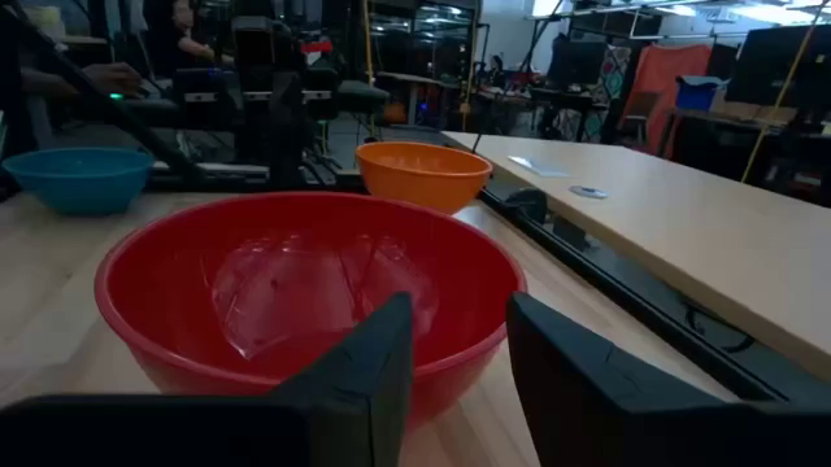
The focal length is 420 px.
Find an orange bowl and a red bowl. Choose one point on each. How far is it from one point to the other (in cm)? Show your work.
Orange bowl: pixel (431, 175), depth ~ 58.1 cm
Red bowl: pixel (238, 286), depth ~ 30.7 cm
Difference across the image ~ 19.2 cm
Depth difference = 58.1 - 30.7 = 27.4 cm
Total distance = sqrt(difference across the image**2 + depth difference**2) = sqrt(19.2**2 + 27.4**2) = 33.5 cm
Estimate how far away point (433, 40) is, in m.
4.81
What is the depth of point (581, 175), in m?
1.01
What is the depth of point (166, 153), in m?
0.64
